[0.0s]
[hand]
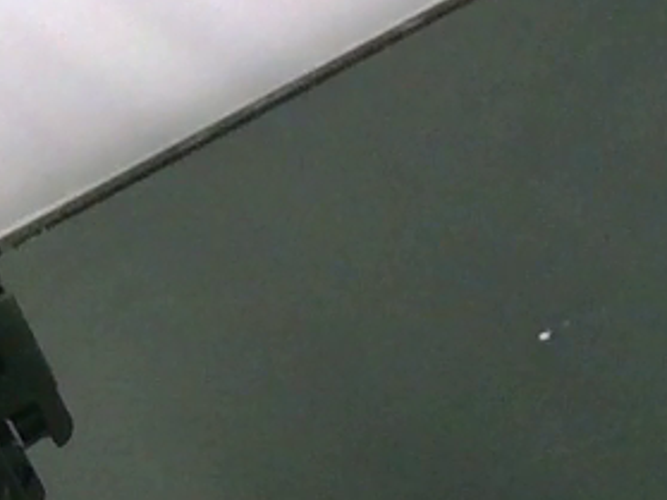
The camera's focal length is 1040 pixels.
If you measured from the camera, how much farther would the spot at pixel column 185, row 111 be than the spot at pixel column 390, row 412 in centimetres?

24.6 centimetres

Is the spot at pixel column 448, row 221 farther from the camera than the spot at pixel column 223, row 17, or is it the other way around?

the spot at pixel column 223, row 17

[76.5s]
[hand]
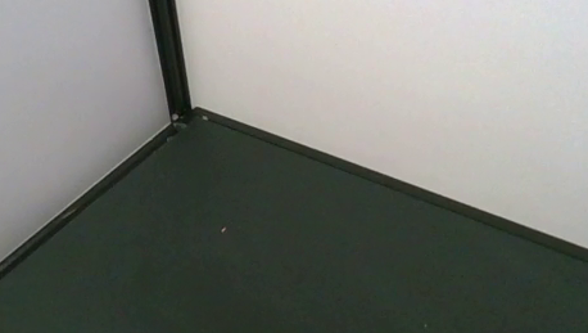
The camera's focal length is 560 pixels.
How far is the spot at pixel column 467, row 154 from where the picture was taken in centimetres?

71.2 centimetres

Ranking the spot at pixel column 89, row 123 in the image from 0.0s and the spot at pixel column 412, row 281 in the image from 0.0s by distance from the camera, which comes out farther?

the spot at pixel column 89, row 123 in the image from 0.0s

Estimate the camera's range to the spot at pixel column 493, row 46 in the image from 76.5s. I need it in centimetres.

62.5 centimetres

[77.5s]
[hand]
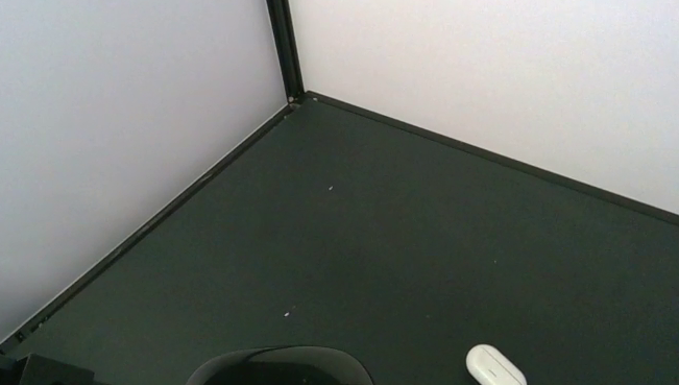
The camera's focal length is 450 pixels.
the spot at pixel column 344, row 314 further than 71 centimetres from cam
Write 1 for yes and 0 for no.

0

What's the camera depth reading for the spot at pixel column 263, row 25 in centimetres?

82.7 centimetres

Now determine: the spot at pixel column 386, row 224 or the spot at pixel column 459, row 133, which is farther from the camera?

the spot at pixel column 459, row 133

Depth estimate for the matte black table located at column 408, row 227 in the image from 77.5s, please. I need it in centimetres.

64.7 centimetres

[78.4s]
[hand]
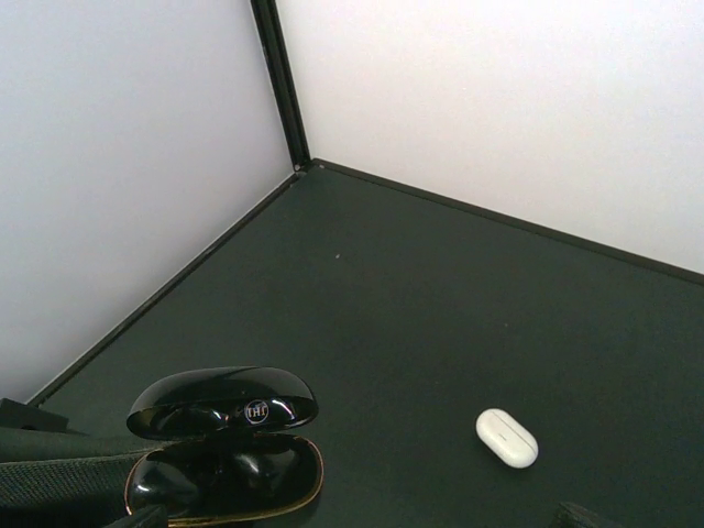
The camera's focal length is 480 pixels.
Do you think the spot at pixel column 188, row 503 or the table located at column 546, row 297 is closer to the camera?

the spot at pixel column 188, row 503

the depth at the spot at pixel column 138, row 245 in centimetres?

74.0 centimetres

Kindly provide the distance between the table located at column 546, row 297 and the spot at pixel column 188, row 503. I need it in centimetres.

58.2 centimetres

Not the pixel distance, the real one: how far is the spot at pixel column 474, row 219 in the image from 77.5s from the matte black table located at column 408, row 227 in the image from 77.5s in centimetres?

9.3 centimetres

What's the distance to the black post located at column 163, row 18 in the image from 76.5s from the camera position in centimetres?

83.6 centimetres

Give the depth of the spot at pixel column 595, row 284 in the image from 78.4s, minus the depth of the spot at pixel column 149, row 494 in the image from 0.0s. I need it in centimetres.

9.1 centimetres

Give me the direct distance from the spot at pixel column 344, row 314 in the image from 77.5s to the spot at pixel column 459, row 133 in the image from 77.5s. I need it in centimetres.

38.1 centimetres

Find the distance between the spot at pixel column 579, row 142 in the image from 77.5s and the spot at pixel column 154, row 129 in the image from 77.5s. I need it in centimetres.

64.2 centimetres

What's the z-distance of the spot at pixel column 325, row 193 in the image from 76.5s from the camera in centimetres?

75.7 centimetres

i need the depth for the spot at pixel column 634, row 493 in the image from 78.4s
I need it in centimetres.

45.3 centimetres

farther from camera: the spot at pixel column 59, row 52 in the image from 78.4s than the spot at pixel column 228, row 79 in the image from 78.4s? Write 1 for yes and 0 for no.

0

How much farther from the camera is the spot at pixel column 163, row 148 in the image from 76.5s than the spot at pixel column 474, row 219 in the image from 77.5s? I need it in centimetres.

19.1 centimetres

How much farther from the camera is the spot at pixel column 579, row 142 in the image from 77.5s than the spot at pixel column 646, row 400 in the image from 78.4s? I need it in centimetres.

13.7 centimetres

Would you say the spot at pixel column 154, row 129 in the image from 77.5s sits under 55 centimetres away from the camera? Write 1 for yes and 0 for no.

0

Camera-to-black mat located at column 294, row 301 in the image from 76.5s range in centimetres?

61.9 centimetres

